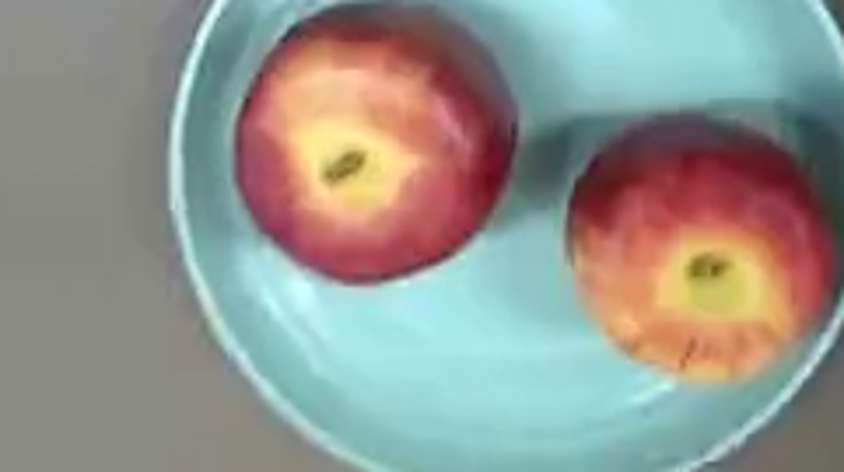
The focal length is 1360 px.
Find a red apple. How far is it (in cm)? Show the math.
Position in the image: (379, 113)
Edges: (236, 143), (513, 143)
Span in the image = 513 − 236 = 277 px
Real span ≈ 7.2 cm
Depth = focal length × real span / span in the image = 1360 × 7.2 / 277 = 35.4 cm
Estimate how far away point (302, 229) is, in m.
0.36
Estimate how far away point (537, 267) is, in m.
0.41
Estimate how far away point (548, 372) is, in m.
0.41
